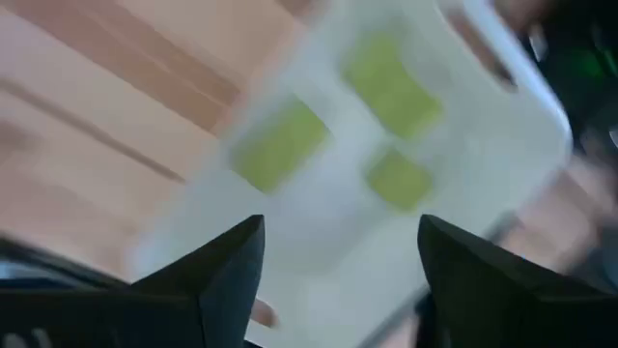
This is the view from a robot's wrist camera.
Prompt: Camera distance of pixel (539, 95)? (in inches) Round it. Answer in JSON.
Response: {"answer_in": 9}

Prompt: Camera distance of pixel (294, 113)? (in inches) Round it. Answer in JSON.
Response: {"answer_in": 8}

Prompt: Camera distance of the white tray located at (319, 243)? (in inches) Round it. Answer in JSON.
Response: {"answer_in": 10}

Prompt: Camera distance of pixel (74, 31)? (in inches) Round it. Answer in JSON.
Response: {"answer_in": 7}

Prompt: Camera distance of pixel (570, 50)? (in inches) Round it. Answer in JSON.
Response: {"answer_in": 8}

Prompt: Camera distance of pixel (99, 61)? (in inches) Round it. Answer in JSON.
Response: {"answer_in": 7}

